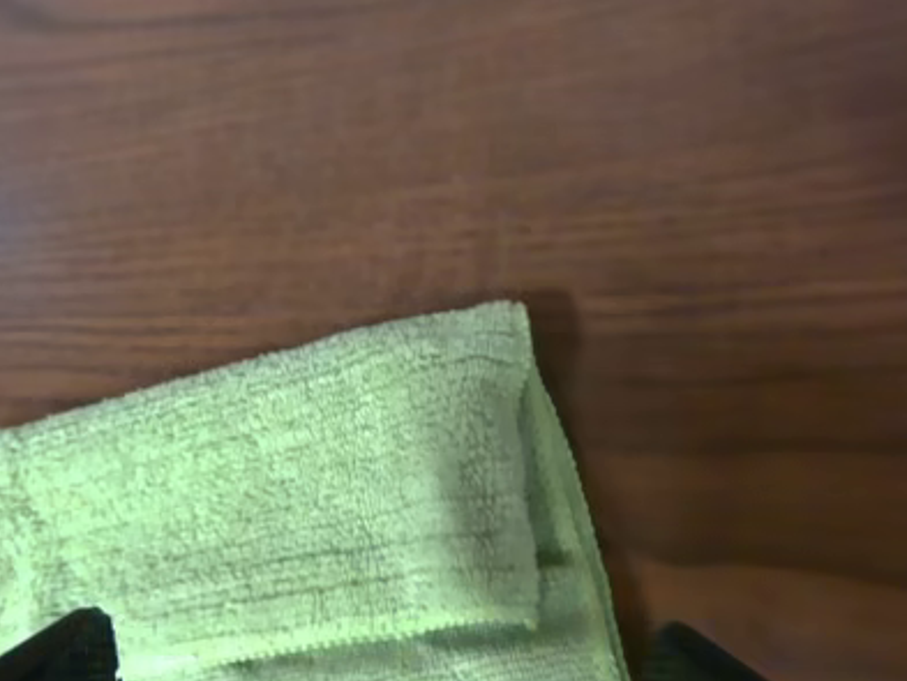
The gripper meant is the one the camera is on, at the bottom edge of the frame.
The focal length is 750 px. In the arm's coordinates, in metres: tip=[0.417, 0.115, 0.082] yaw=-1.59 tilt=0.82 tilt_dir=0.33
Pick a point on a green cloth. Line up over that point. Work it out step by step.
Green cloth: at (308, 511)
Going straight down, the gripper lands at: (498, 670)
Error right in the picture ≈ -0.046 m
Error up in the picture ≈ 0.037 m
Picture right, in the arm's axes = (cos(yaw), sin(yaw)) = (cos(-1.59), sin(-1.59)) = (-0.019, -1.000)
Picture up, in the arm's axes = (-sin(yaw), cos(yaw)) = (1.000, -0.019)
Move = error right × picture right + error up × picture up = -0.046 × (-0.019, -1.000) + 0.037 × (1.000, -0.019) = (0.038, 0.045) m
Target = tip + move = (0.417, 0.115) + (0.038, 0.045) = (0.455, 0.160) m
Length of the move = √(0.038² + 0.045²) = 0.059 m
Lined up already (within 0.02 m)? 0.059 ≥ 0.02, so no
